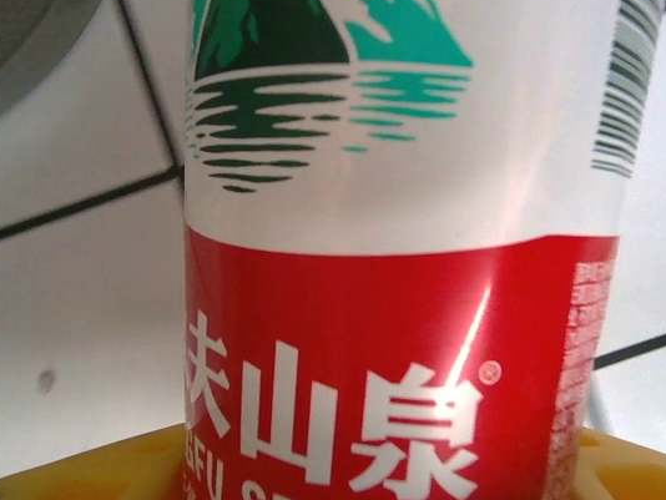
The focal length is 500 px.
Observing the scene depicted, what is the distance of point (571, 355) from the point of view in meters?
0.055

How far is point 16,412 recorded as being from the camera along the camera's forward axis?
158 mm

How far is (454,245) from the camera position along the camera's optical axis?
4.9 cm

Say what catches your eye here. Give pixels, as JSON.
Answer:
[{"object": "water bottle", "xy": [400, 336]}]

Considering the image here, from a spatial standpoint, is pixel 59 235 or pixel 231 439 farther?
pixel 59 235

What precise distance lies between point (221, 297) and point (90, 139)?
0.124 m

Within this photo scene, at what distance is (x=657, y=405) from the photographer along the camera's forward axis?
150mm

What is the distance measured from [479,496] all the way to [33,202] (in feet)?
0.520

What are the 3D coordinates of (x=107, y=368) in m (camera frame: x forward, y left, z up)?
(0.157, 0.071, -0.038)

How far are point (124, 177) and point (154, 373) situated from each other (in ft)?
0.204

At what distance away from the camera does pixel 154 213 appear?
15.6 cm

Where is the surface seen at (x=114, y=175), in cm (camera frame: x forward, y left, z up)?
(15.7, 6.9, 2.3)

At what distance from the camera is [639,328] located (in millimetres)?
151

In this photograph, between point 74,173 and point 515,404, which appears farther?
point 74,173

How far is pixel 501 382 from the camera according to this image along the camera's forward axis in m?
0.051

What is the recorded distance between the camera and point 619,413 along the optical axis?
0.495 ft
